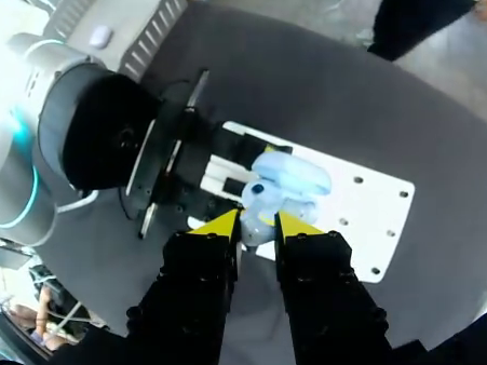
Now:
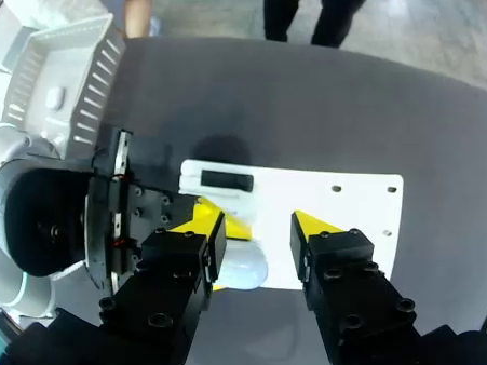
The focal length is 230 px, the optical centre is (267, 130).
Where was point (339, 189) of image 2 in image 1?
[361, 181]
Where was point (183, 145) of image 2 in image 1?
[227, 107]
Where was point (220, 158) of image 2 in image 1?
[261, 127]
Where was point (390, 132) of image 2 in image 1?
[412, 143]
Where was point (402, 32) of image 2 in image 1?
[437, 62]
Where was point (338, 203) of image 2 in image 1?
[357, 193]
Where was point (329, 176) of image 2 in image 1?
[354, 168]
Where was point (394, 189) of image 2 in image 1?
[406, 194]
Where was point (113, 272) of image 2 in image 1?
[154, 203]
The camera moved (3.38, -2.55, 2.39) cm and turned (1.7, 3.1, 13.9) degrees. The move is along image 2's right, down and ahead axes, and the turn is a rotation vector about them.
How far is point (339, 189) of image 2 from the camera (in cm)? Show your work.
Match in image 1: (361, 181)
Lens distortion: too large to triangulate
Depth by eye ~ 26.7 cm
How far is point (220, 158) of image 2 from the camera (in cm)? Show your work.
Match in image 1: (261, 127)
Lens distortion: small
Corrected for the turn = (261, 127) rotated by (-1.7, -3.1, -13.9) degrees = (249, 137)
Shift in x = 249 - 220 = 29 px
Pixels from centre = 249 - 267 = -18 px
Depth = (focal length * move right - pixels from centre * move ahead) / shift = (230 * 3.38 - (-18) * 2.39) / 29 = (777.4 - (-43.02)) / 29 = 820.42 / 29 = 28.3 cm
